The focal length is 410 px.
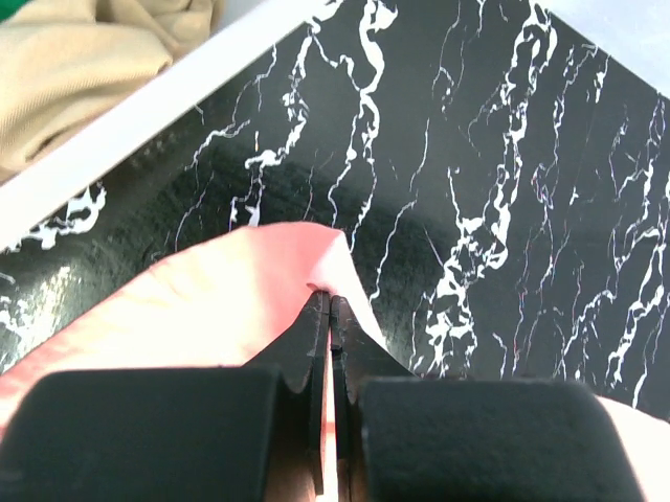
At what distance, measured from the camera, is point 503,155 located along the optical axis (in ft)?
1.058

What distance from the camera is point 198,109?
0.776 ft

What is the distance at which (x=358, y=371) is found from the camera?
0.262 feet

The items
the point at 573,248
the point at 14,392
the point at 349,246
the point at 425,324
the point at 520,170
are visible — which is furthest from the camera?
the point at 573,248

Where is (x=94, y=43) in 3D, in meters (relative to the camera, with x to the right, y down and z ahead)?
(-0.083, -0.073, 0.139)

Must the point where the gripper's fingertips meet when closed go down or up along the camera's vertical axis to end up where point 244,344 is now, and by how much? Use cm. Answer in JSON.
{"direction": "down", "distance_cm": 3.3}

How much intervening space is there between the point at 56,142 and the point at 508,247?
307 millimetres

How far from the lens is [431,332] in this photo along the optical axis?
0.308 meters

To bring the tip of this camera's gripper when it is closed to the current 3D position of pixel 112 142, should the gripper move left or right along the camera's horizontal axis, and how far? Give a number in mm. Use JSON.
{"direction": "left", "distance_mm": 71}

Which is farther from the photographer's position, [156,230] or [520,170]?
[520,170]

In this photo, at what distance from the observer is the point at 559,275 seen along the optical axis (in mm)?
355

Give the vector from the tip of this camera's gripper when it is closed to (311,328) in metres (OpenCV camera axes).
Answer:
(-0.005, 0.000, -0.042)

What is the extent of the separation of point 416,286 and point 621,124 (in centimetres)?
26.0

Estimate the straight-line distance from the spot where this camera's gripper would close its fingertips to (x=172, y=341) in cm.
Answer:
12.3

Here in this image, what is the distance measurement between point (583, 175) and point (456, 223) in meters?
0.144

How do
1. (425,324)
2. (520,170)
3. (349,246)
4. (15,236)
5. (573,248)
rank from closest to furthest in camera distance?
(15,236)
(349,246)
(425,324)
(520,170)
(573,248)

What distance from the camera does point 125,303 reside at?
22.2 centimetres

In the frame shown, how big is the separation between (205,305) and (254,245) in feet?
0.146

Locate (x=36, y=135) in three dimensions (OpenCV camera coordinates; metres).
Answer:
(-0.096, -0.038, 0.128)

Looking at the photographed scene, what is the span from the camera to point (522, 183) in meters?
0.332

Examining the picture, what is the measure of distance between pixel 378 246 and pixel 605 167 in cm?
24.2

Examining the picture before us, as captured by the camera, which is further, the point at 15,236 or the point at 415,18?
the point at 415,18

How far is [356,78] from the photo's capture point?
27.2 centimetres

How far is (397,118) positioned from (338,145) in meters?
0.050

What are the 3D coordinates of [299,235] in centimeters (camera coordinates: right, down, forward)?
(-2.1, -1.1, 23.7)

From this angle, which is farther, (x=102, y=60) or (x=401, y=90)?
(x=401, y=90)

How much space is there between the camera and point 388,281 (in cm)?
29.1
